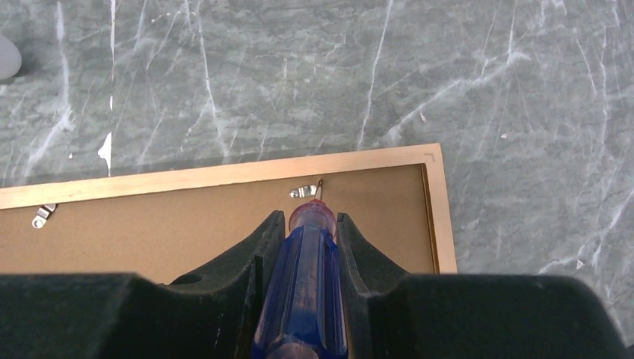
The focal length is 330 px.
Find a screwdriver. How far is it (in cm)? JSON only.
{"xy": [300, 332], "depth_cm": 8.3}
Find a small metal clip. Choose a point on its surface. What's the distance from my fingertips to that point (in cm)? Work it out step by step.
Where the fingertips would meet: pixel (310, 218), depth ≈ 14.9 cm
Small metal clip: pixel (45, 211), depth ≈ 23.4 cm
Forward = object depth - fingertip depth = 23.4 - 14.9 = 8.5 cm
Right of the fingertips ≈ -19.7 cm
Down from the fingertips ≈ 0.6 cm
Total distance = √(forward² + right² + down²) = √(8.5² + (-19.7)² + 0.6²) = 21.5 cm
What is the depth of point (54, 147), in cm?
24.9
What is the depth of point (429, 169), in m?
0.261
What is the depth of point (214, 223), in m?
0.254
